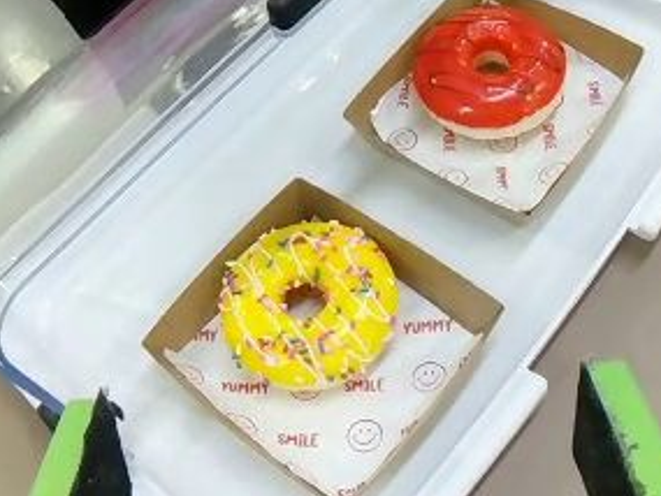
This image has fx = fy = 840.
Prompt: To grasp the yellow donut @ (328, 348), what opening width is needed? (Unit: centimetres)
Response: approx. 9.1 centimetres

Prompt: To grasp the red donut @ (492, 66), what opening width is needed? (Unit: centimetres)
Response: approx. 9.2 centimetres

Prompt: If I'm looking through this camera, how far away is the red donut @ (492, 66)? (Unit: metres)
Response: approx. 0.502 metres

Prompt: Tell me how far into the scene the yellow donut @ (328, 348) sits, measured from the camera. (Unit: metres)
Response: approx. 0.412 metres

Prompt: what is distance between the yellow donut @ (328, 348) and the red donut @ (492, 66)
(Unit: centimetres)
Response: approx. 20.1 centimetres

